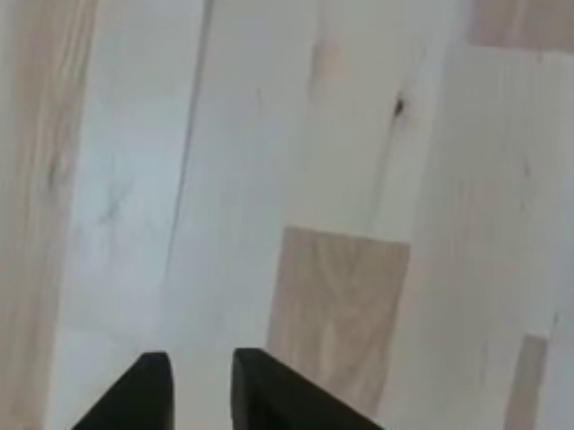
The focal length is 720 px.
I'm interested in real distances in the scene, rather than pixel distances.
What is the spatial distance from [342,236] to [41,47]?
143mm

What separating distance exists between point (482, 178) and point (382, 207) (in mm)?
36

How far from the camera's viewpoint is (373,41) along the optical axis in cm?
27.9

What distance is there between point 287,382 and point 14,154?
22.9 centimetres

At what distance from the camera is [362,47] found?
0.279m

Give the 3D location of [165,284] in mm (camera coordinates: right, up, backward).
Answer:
(-49, -28, -286)

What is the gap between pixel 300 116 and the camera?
28.1cm

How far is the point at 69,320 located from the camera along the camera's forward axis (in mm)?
288

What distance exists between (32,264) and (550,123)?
203mm

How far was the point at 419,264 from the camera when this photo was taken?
28.1 centimetres

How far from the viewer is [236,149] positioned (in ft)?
0.928

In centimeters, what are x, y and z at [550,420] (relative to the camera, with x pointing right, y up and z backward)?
(9.3, -7.5, -28.1)

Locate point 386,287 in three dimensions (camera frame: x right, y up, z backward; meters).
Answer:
(0.036, -0.027, -0.282)

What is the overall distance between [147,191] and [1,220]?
0.215 feet

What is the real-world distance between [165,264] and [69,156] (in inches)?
2.35

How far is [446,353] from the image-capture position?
282 mm

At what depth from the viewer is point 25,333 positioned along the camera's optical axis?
11.39 inches

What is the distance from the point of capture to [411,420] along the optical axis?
0.283 metres
